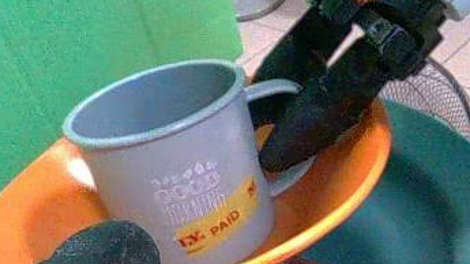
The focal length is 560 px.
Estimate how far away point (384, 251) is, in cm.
27.2
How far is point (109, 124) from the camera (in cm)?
25.0
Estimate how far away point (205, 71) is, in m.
0.246
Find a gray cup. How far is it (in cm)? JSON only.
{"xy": [166, 138], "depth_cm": 19.8}
